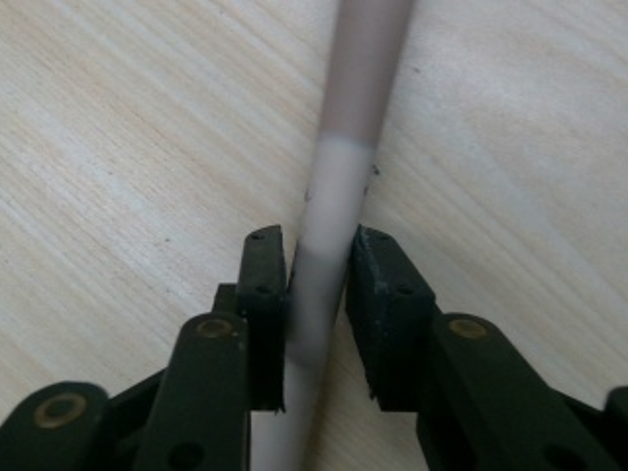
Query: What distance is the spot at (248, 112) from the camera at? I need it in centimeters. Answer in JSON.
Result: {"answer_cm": 11.8}
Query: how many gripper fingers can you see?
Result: there are two gripper fingers.
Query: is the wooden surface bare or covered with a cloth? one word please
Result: bare
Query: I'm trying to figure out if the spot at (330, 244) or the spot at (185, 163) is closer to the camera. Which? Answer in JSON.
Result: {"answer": "spot at (330, 244)"}
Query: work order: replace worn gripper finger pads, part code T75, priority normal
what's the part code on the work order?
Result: part code T75
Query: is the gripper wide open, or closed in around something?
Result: mostly closed, around a rod
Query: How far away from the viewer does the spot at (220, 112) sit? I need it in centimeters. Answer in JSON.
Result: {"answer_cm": 11.8}
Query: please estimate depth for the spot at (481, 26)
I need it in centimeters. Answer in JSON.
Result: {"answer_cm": 11.5}
